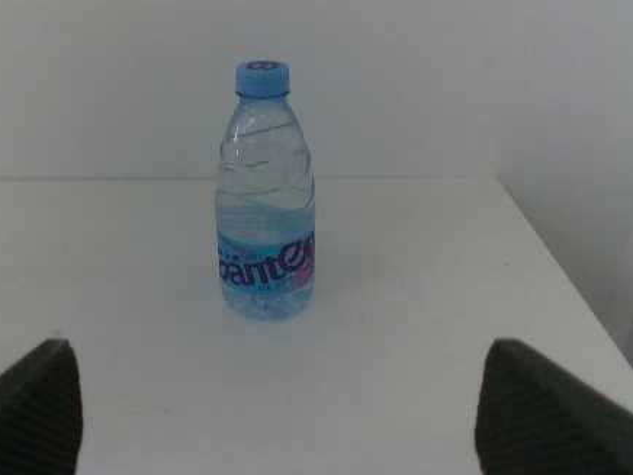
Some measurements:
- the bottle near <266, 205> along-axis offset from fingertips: 28.2cm
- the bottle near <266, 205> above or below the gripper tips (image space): above
